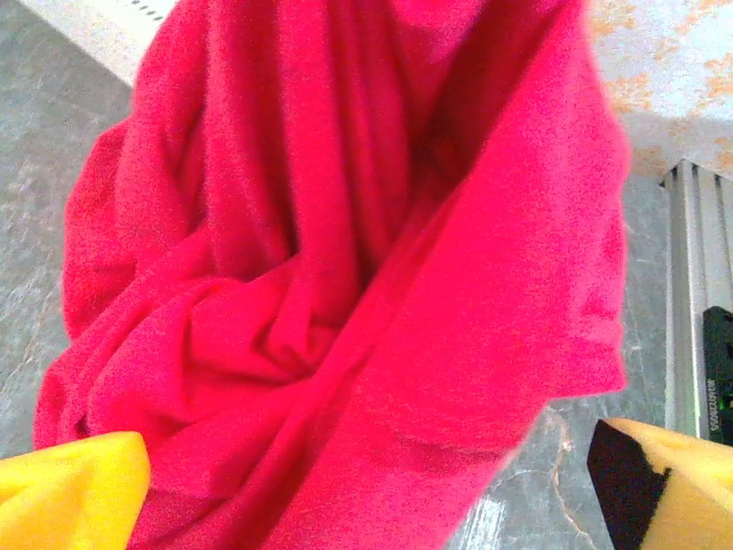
> Please tell me the depth of the surface at (702, 77) as seen from the camera. (in centimeters) Round it. Format: JSON
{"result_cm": 46}
> Tell me the distance between the camera and the surface at (709, 258). (in centimeters) Round it. Format: JSON
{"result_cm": 45}
> Could you check which is nearer to the camera, the surface at (31, 300) or the surface at (609, 446)? Format: JSON
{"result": "surface at (609, 446)"}
> whats closer to the camera the surface at (549, 444) or the surface at (676, 336)
Format: JSON
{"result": "surface at (549, 444)"}
> Along the viewing direction, how far away is the surface at (54, 304)? (in centimeters) Round it. Format: JSON
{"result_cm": 27}
> how far between the surface at (702, 77) and the surface at (54, 304)
(in centimeters) Round it. Format: JSON
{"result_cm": 61}
